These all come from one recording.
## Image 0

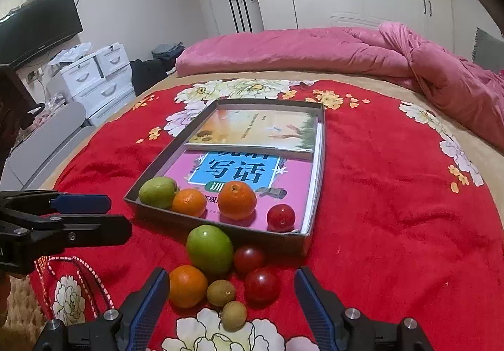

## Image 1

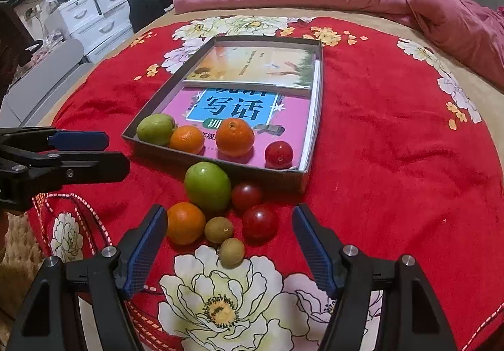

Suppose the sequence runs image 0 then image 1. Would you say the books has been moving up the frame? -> Yes
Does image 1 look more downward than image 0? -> Yes
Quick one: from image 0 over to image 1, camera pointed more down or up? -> Down
